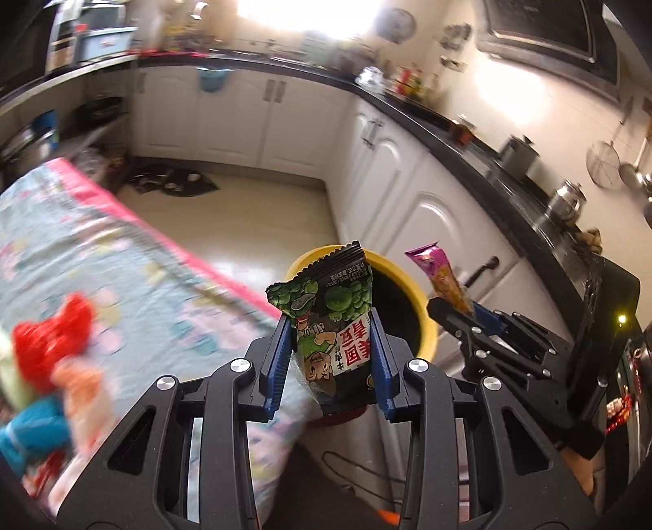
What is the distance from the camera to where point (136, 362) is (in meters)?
0.177

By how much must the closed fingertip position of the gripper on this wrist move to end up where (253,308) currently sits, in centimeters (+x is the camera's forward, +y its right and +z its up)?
(13.4, -7.9, -1.9)

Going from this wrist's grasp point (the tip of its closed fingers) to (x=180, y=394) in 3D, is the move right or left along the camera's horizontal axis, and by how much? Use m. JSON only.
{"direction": "left", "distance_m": 0.044}

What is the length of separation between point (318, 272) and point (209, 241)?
106.0 cm

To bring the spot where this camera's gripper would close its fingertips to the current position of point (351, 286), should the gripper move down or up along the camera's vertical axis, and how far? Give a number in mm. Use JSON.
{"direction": "up", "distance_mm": 23}

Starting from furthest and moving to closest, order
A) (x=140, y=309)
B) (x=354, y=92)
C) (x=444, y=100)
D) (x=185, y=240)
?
(x=444, y=100) → (x=354, y=92) → (x=185, y=240) → (x=140, y=309)

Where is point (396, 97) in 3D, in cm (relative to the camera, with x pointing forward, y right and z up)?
(82.7, 28.3, 64.9)

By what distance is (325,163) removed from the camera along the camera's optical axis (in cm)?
143.1

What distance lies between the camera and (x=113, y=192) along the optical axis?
97.6 cm

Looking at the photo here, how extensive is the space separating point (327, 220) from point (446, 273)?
1.244 metres

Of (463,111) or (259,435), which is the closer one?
(259,435)

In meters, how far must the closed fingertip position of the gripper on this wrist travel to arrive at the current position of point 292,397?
0.131

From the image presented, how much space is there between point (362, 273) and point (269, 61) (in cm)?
142.9

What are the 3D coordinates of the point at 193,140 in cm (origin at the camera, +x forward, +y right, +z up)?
(117.9, -75.6, 68.6)

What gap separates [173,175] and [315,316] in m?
1.521

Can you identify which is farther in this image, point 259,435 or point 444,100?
point 444,100

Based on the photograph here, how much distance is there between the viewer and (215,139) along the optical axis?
47.58 inches

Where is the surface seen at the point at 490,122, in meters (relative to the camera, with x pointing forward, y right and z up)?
(0.893, 0.800, 0.671)

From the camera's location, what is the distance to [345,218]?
1.117m

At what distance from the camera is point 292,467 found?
51.8cm

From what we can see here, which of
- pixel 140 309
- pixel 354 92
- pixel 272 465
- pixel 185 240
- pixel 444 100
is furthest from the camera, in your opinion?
pixel 444 100

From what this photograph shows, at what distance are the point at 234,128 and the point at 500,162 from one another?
1287 mm

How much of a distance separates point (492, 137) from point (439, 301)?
1176mm

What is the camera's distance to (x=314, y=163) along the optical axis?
1421 millimetres

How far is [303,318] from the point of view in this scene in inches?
4.34

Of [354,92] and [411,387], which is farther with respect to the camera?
[354,92]

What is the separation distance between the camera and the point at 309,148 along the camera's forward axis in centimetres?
134.8
